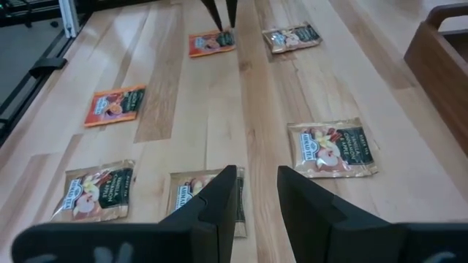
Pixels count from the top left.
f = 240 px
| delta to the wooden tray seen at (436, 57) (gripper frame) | right 20.4cm, up 4.3cm, forward 16.8cm |
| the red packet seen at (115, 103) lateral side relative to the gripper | left |
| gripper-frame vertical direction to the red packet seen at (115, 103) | down |
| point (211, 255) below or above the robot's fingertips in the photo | below |
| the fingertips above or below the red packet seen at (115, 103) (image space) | below |
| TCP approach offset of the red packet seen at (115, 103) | 22.2cm |
